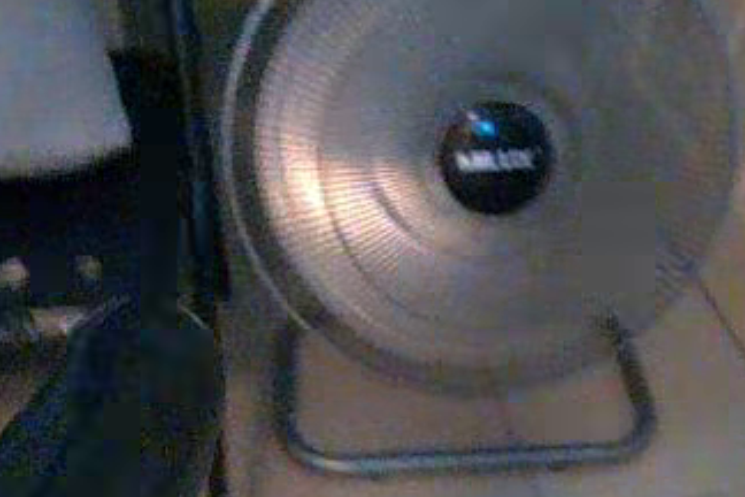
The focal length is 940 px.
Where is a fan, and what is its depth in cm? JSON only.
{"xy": [477, 130], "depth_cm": 74.5}
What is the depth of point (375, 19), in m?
0.740
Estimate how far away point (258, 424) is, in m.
0.944
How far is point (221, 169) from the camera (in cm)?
83.1
